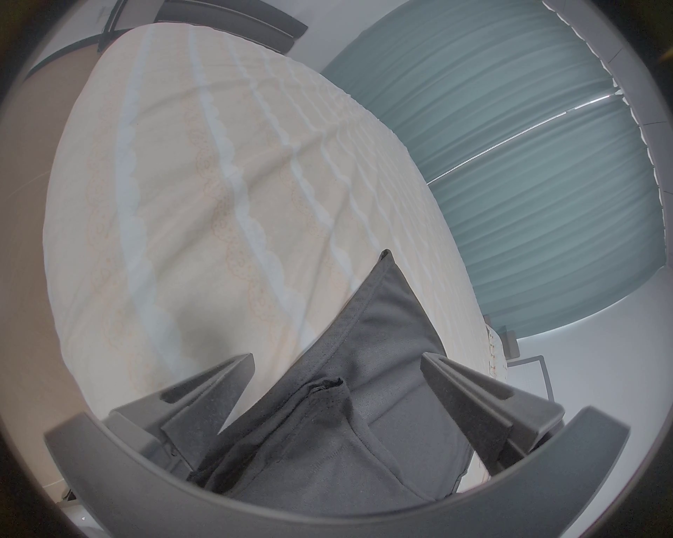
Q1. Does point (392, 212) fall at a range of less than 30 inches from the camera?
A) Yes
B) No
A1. A)

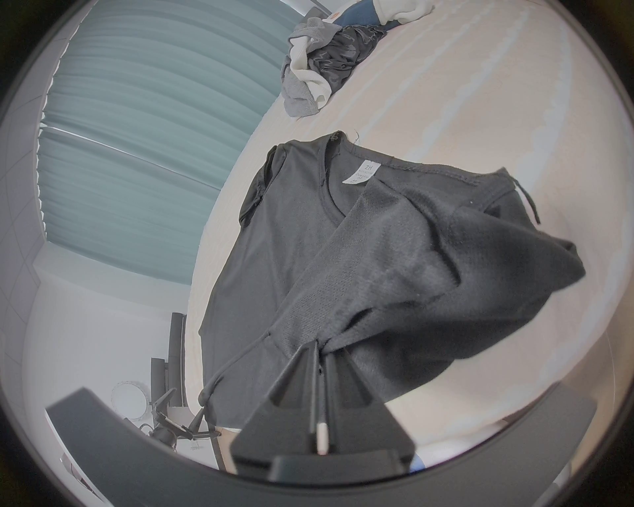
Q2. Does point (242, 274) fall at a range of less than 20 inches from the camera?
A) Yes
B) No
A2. A)

